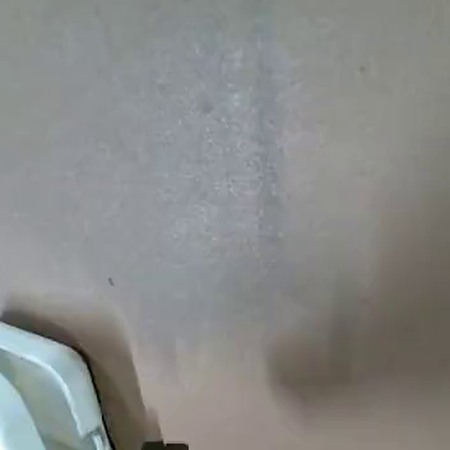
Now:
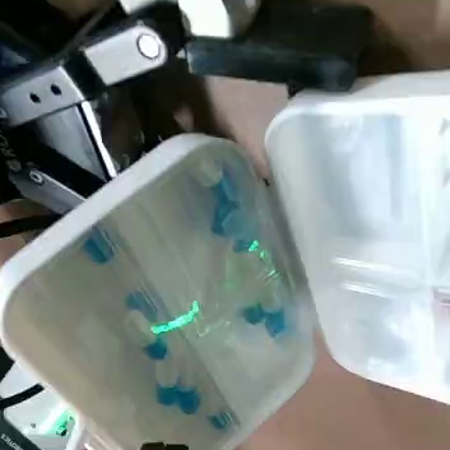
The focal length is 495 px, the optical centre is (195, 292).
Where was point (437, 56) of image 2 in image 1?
[33, 325]
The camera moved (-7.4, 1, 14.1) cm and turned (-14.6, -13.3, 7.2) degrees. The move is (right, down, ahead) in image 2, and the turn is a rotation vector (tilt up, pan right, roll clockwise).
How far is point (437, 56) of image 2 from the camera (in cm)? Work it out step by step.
Same point in image 1: (33, 325)
Lens distortion: small
Without the rotation = (33, 325) rotated by (14.6, 13.3, -7.2) degrees = (150, 211)
Disparity in x = 150 - 437 = -287 px
Pixels from centre = 150 - 195 = -45 px
Depth = (focal length · move right - pixels from centre · move ahead) / disparity = (495 · (-7.4) - (-45) · 14.1) / (-287) = (-3663 - (-634.5)) / (-287) = -3028.5 / (-287) = 10.6 cm
